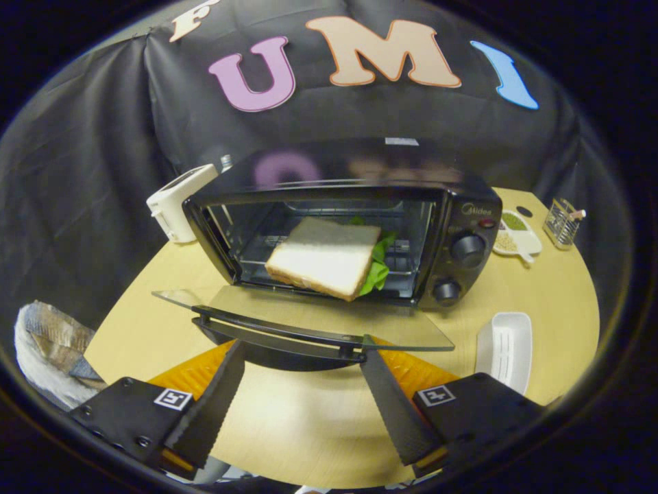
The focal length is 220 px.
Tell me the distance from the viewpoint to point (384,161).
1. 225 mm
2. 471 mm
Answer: 1
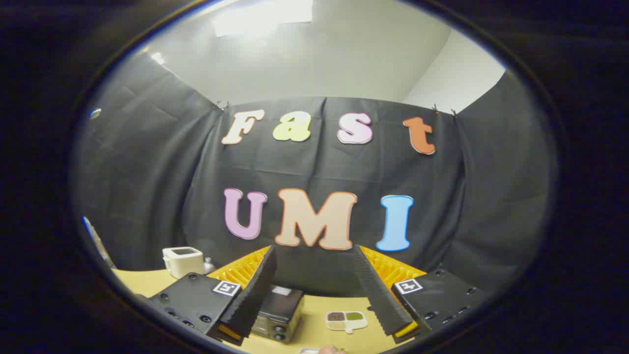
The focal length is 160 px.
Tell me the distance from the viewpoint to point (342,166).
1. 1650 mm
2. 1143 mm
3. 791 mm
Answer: 3
